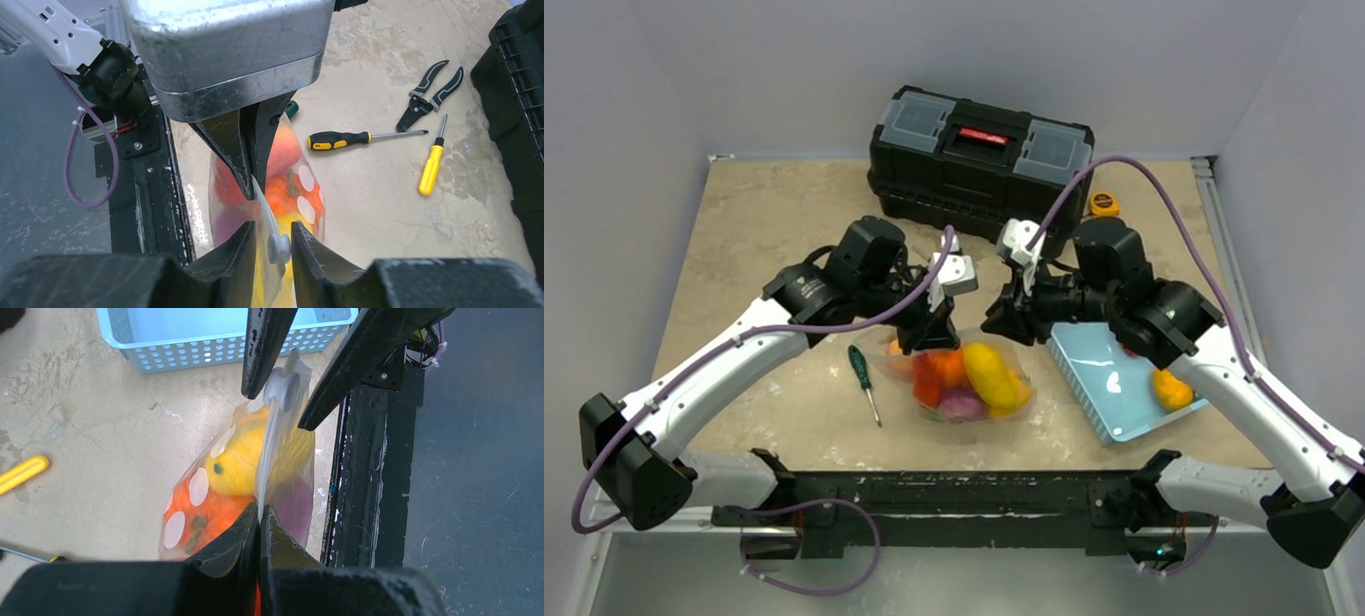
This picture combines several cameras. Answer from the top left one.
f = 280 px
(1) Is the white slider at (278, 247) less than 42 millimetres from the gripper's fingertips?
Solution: yes
